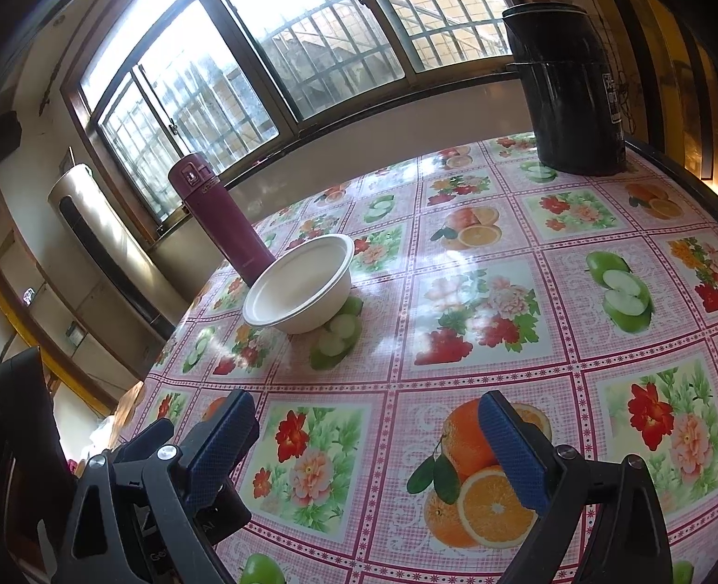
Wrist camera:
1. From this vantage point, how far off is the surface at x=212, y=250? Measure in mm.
Its depth is about 1622mm.
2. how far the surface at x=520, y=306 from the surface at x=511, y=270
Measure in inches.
They're about 1.7in apart.
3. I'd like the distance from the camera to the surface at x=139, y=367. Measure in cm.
Estimated at 160.0cm.
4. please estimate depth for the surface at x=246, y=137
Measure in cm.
129.0cm from the camera.
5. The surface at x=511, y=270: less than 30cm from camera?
yes
